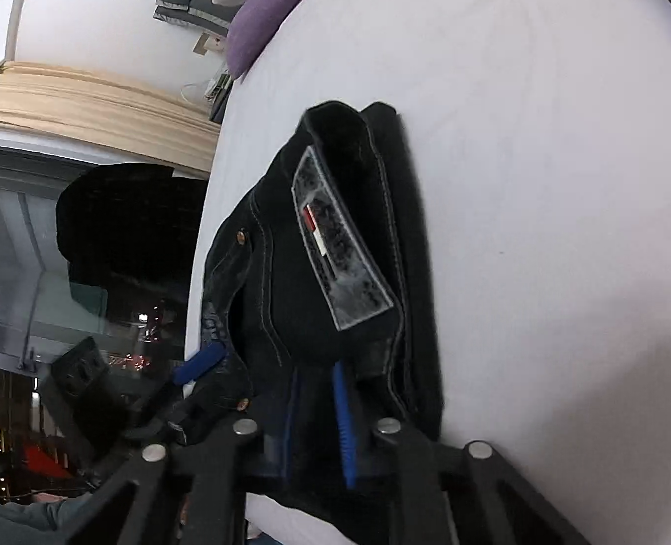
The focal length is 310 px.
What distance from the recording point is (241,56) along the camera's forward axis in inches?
32.84

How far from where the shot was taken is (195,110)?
7.056 feet

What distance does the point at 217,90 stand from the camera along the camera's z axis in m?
2.021

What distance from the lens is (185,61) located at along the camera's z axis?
195.5 centimetres

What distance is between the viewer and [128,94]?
183.5 cm

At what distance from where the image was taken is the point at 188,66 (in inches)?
78.94

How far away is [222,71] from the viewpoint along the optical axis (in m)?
1.974

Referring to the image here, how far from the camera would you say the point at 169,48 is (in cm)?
179.1
